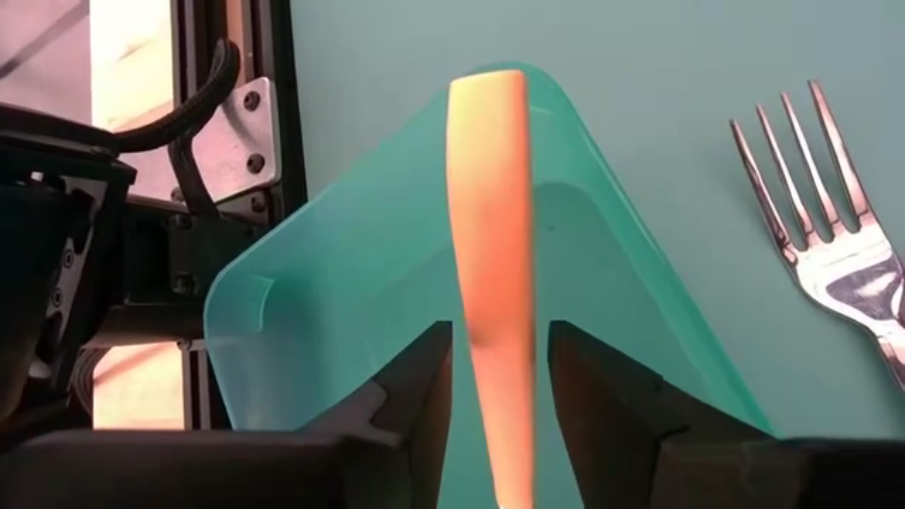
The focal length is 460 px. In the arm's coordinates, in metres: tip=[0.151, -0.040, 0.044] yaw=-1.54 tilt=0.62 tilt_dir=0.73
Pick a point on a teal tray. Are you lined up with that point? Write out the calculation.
Teal tray: at (340, 311)
Going straight down, the gripper lands at: (558, 327)
Error right in the picture ~ -0.101 m
Error up in the picture ~ 0.006 m
Picture right, in the arm's axes = (cos(yaw), sin(yaw)) = (cos(-1.54), sin(-1.54)) = (0.031, -1.000)
Picture up, in the arm's axes = (-sin(yaw), cos(yaw)) = (1.000, 0.031)
Move = error right * picture right + error up * picture up = -0.101 * (0.031, -1.000) + 0.006 * (1.000, 0.031) = (0.003, 0.101) m
Goal = tip + move = (0.151, -0.040) + (0.003, 0.101) = (0.154, 0.061) m
Distance to move = sqrt(0.003**2 + 0.101**2) = 0.101 m
Lined up (within 0.02 m)? 0.101 >= 0.02, so no
